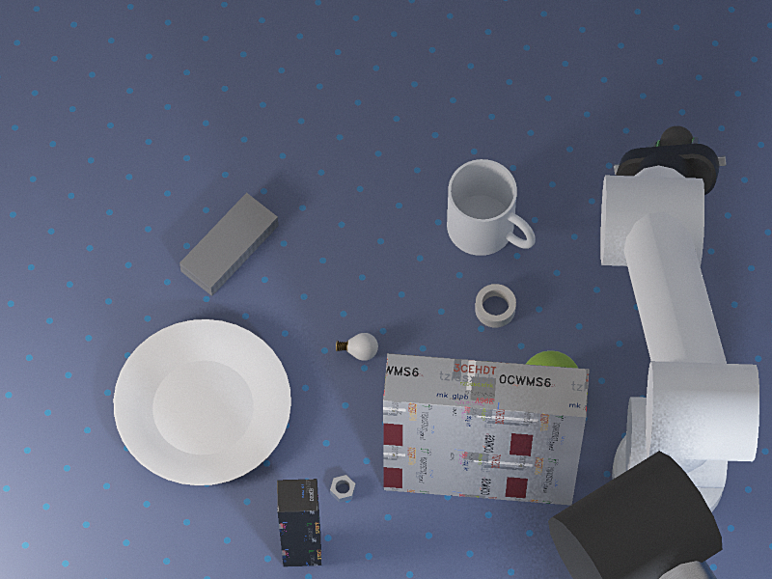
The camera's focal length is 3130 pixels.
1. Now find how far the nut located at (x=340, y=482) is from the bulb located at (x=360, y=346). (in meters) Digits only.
0.16
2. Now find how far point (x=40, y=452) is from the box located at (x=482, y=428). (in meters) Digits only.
0.55
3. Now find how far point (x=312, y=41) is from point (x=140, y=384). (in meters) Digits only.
0.49
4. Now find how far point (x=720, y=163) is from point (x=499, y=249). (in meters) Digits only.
0.30
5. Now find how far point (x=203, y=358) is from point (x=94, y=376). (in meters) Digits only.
0.13
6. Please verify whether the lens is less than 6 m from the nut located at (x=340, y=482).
Yes
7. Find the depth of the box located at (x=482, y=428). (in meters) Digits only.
3.34
